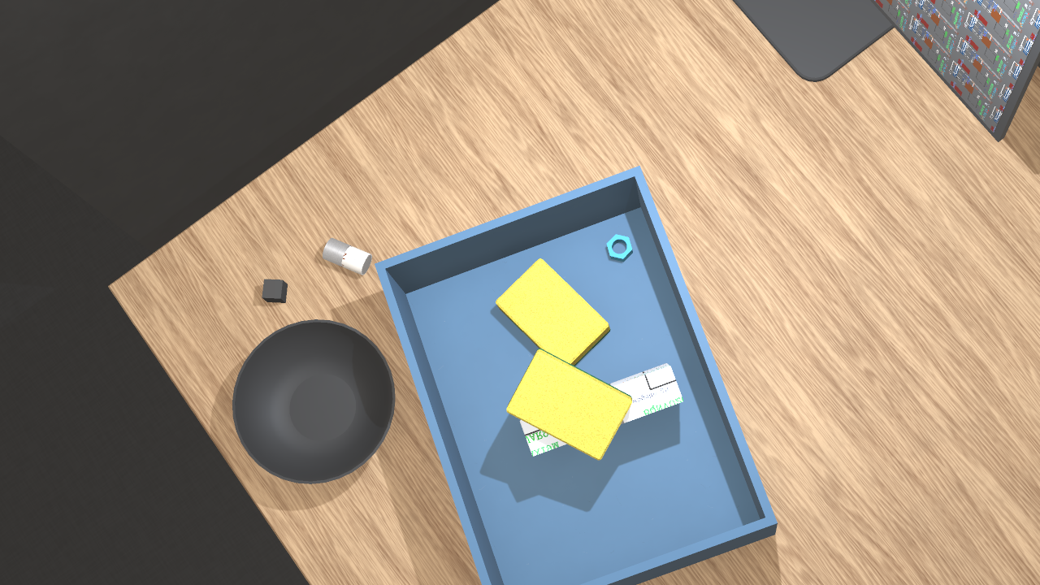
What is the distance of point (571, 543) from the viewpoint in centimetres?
185.3

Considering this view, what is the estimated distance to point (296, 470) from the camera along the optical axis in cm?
188.4

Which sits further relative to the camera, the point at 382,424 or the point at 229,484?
the point at 229,484

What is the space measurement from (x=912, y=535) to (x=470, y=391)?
500 mm

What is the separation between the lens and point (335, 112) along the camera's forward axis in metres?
2.619

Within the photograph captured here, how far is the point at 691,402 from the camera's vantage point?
1.872 m

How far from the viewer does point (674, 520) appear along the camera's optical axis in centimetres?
184.5

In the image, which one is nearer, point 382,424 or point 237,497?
point 382,424

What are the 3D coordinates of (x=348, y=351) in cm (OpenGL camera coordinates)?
(-19.0, -6.6, -191.7)

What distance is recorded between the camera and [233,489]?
288.6 cm

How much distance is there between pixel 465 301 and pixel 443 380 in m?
0.093

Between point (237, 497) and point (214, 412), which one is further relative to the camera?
point (237, 497)

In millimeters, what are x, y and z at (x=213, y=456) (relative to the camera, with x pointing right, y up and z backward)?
(-517, -276, -2903)

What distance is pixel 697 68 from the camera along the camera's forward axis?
6.440 feet

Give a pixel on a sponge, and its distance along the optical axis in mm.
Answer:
(552, 314), 1885 mm

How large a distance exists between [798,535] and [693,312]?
270 millimetres

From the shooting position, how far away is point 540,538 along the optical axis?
185.8cm

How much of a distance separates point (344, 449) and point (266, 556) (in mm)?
1012

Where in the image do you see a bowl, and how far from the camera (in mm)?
[314, 401], 1924 mm
